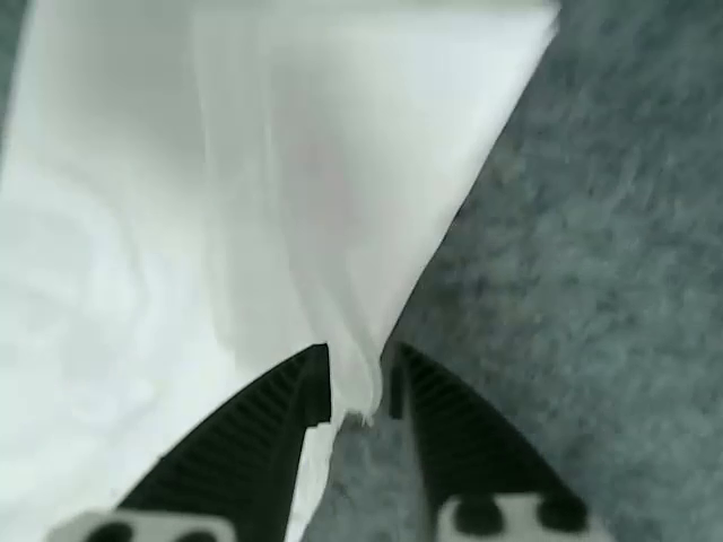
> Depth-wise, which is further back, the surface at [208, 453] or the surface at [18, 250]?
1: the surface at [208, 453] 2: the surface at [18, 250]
2
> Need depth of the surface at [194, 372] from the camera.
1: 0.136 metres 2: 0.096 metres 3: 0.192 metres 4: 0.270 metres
3
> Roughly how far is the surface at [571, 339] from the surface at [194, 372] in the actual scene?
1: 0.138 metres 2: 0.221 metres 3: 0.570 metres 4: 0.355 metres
1
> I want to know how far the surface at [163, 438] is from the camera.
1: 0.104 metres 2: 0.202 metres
2
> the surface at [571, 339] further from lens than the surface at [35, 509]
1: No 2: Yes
1
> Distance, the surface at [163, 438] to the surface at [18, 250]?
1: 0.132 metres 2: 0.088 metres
2
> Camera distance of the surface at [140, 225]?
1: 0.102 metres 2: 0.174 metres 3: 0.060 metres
2
